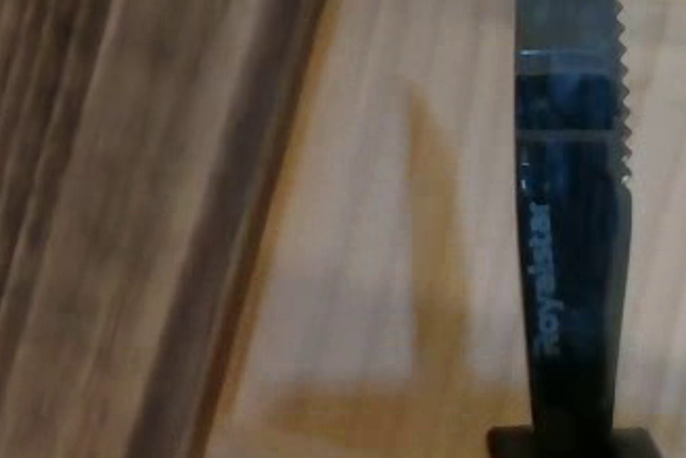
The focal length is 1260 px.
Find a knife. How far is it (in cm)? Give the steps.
Location: (576, 208)
Edges: (516, 111), (625, 108)
Size in the image = sqrt((625 - 516)^2 + (111 - 108)^2) = 109 px
Physical size ≈ 1.4 cm
Distance from the camera = focal length * physical size / size in the image = 1260 * 1.4 / 109 = 16.2 cm
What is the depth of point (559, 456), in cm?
17.7
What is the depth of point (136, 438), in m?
0.309
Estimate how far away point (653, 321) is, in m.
0.395
